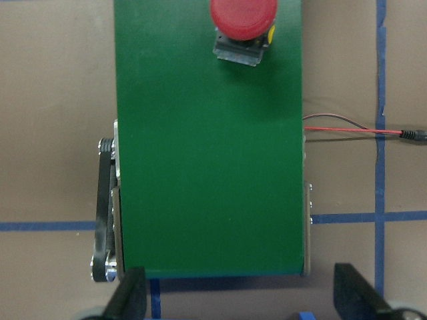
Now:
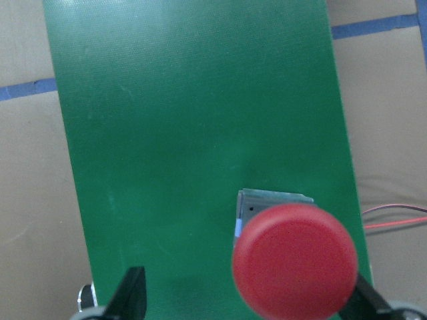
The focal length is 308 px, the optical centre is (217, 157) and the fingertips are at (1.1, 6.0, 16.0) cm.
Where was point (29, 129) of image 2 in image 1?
[75, 23]
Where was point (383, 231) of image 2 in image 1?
[324, 139]
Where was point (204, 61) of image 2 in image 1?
out of view
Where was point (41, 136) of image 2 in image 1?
[83, 30]
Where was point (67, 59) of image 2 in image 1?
out of view
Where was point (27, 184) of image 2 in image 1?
[66, 66]
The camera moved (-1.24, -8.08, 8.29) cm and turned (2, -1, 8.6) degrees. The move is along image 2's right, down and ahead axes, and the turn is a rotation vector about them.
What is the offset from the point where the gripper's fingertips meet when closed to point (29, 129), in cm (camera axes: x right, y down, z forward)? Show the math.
In image 1: (75, 23)
Lens distortion: small
With the camera's turn undone = (75, 23) rotated by (-2, 1, -8.6) degrees = (66, 58)
Shift in y = 58 − 129 = -71 px
Pixels from centre = 58 − 157 = -99 px
Depth = (focal length × move down − pixels from centre × move ahead) / shift = (308 × (-8.08) − (-99) × 8.29) / (-71) = (-2488.64 − (-820.71)) / (-71) = -1667.93 / (-71) = 23.5 cm
Right of the camera = (x − centre x) × depth / focal length = (29 − 217) × 23.5 / 308 = -14.3 cm
Down from the camera = (y − centre y) × depth / focal length = (129 − 157) × 23.5 / 308 = -2.1 cm
Offset = (right, down, depth) − fingertips = (-14.3, -2.1, 23.5) − (1.1, 6.0, 16.0) = (-15.4, -8.1, 7.5) cm
If I closed now, would that point be between the fingertips? no
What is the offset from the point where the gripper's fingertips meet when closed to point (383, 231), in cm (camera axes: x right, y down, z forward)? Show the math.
In image 1: (324, 139)
Lens distortion: small
With the camera's turn undone = (324, 139) rotated by (-2, 1, -8.6) degrees = (327, 133)
Shift in y = 133 − 231 = -98 px
Pixels from centre = 133 − 157 = -24 px
Depth = (focal length × move down − pixels from centre × move ahead) / shift = (308 × (-8.08) − (-24) × 8.29) / (-98) = (-2488.64 − (-198.96)) / (-98) = -2289.68 / (-98) = 23.4 cm
Right of the camera = (x − centre x) × depth / focal length = (383 − 217) × 23.4 / 308 = 12.6 cm
Down from the camera = (y − centre y) × depth / focal length = (231 − 157) × 23.4 / 308 = 5.6 cm
Offset = (right, down, depth) − fingertips = (12.6, 5.6, 23.4) − (1.1, 6.0, 16.0) = (11.5, -0.4, 7.4) cm
If I closed now, would that point be between the fingertips? no
